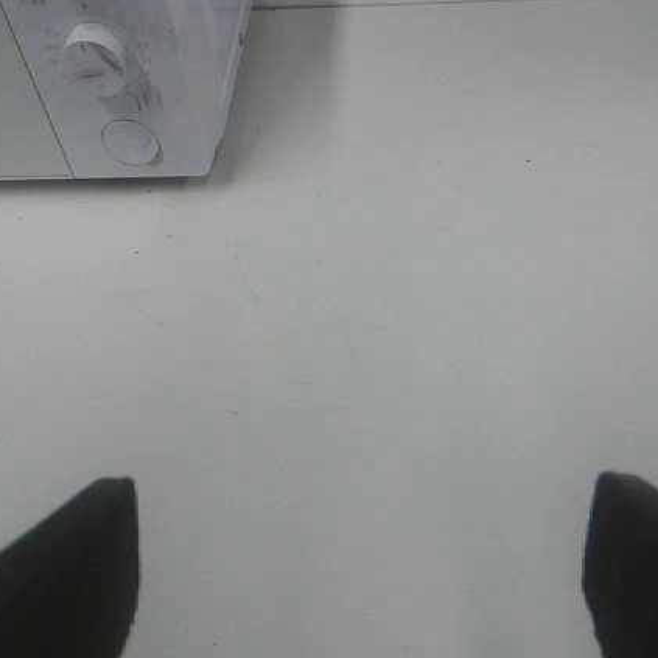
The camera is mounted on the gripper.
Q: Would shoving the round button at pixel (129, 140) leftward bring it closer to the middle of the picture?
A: No
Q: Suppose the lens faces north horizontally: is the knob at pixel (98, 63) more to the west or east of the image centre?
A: West
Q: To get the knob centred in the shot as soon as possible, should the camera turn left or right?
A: Left
